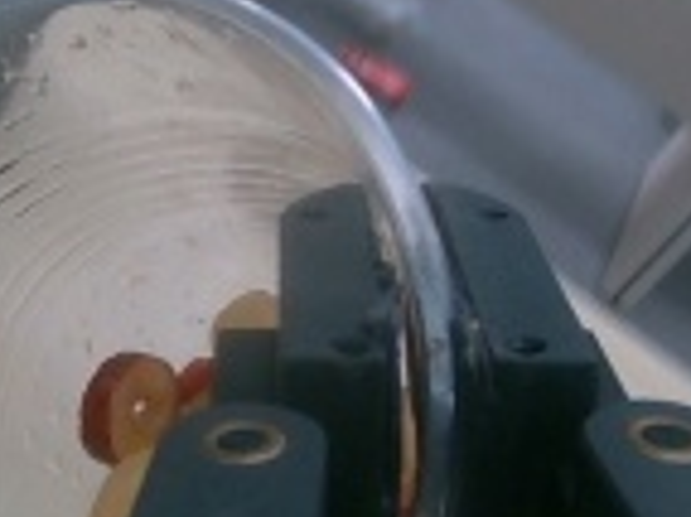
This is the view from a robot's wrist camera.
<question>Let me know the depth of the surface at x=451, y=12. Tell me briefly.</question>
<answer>The surface at x=451, y=12 appears at a camera distance of 215.7 cm.</answer>
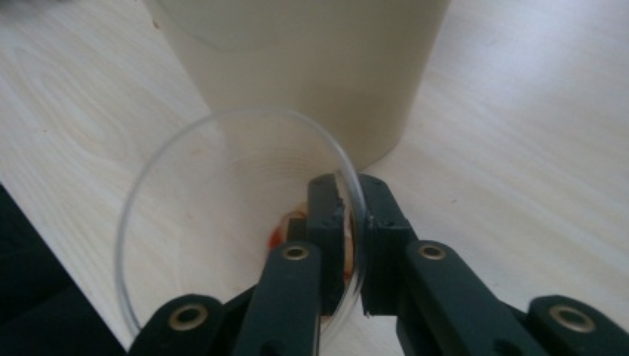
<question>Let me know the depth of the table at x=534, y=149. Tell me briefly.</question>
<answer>The table at x=534, y=149 appears at a camera distance of 23.2 cm.</answer>
